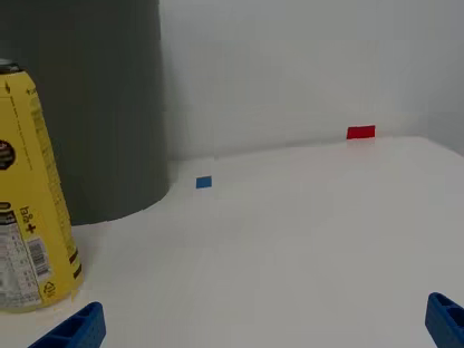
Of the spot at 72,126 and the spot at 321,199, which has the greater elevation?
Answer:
the spot at 72,126
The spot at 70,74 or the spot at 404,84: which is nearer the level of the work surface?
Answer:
the spot at 404,84
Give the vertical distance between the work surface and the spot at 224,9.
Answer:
19.6 centimetres
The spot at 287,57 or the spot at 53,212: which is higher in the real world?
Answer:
the spot at 287,57
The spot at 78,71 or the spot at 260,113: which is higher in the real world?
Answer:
the spot at 78,71
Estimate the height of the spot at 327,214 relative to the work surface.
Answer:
0.0 centimetres
